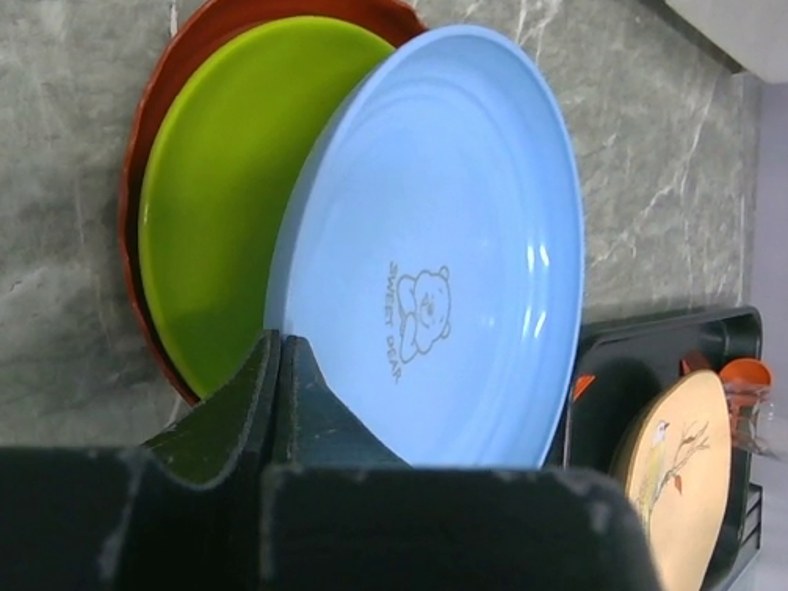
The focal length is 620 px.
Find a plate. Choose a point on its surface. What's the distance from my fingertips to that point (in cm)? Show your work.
Where the fingertips would meet: at (286, 348), depth ~ 14.9 cm
Plate: at (242, 126), depth ~ 19.8 cm
Ahead = object depth - fingertip depth = 19.8 - 14.9 = 4.9 cm
Right of the fingertips ~ -1.6 cm
Down from the fingertips ~ -6.6 cm
Straight-line distance = sqrt(ahead**2 + right**2 + down**2) = sqrt(4.9**2 + (-1.6)**2 + (-6.6)**2) = 8.4 cm
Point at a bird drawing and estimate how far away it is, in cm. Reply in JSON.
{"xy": [652, 478], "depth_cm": 44.7}
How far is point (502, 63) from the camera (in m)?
0.23
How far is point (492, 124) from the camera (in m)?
0.24
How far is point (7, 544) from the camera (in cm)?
3.1
